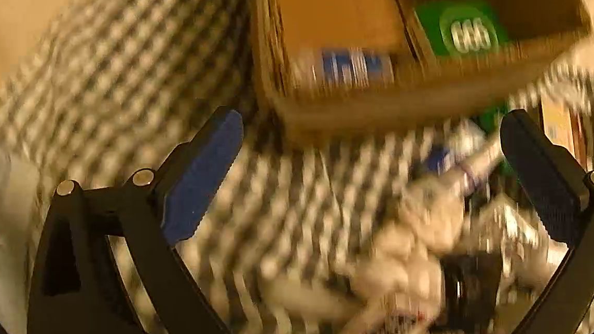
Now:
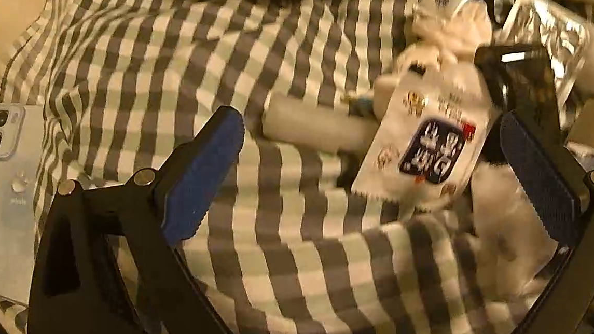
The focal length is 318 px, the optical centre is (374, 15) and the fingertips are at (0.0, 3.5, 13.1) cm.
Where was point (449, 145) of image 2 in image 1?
[404, 328]
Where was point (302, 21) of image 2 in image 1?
[303, 191]
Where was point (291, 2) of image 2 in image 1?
[293, 160]
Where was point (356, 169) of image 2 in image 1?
[330, 332]
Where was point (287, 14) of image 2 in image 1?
[289, 176]
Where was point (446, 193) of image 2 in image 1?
out of view
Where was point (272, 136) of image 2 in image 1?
[268, 301]
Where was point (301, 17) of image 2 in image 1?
[302, 187]
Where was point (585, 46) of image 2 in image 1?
[535, 251]
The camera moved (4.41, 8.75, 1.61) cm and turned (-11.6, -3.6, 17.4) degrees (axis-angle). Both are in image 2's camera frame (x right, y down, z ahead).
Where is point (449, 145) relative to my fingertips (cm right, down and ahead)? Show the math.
Match in image 1: (404, 328)
Lens distortion: too large to triangulate
Estimated depth ≈ 14.1 cm
Right of the camera ≈ 3.6 cm
Down from the camera ≈ 6.3 cm
Offset = (right, down, depth) − fingertips = (3.6, 6.3, 14.1) − (0.0, 3.5, 13.1) = (3.6, 2.8, 1.0) cm
Between the fingers? no
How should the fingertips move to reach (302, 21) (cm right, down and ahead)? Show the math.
Match in image 1: (303, 191)
Lens distortion: too large to triangulate
Estimated depth ≈ 20.9 cm
Right of the camera ≈ -4.9 cm
Down from the camera ≈ 0.4 cm
Offset = (right, down, depth) − fingertips = (-4.9, 0.4, 20.9) − (0.0, 3.5, 13.1) = (-4.9, -3.1, 7.8) cm
Between the fingers? no
